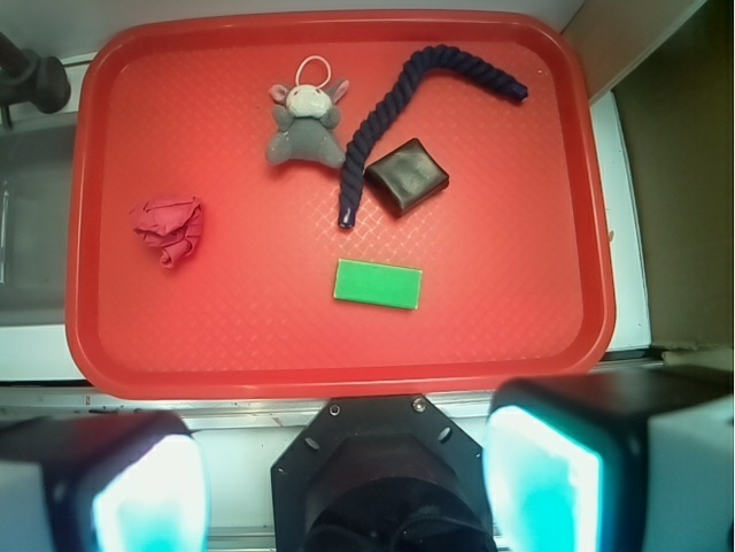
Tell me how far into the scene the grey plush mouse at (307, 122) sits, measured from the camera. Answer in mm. 298 mm.
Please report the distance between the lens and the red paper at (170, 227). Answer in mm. 275 mm.
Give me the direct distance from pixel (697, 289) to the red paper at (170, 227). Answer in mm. 433 mm.
